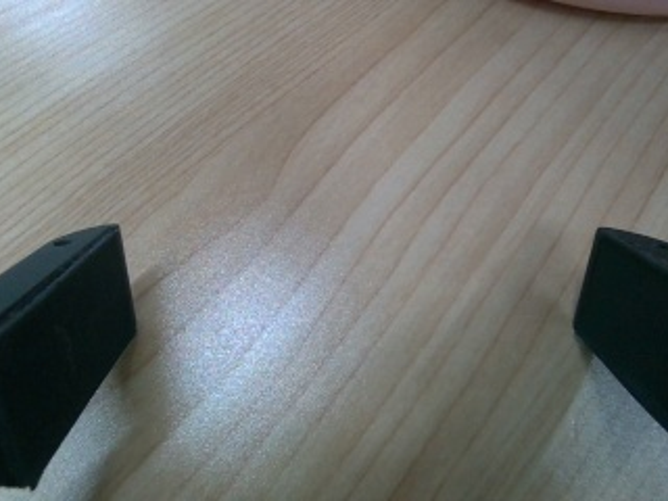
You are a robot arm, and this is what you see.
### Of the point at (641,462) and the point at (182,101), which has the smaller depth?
the point at (641,462)

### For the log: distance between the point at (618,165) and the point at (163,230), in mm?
118 mm

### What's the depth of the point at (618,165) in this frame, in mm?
121 mm

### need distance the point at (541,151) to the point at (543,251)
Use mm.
29 mm

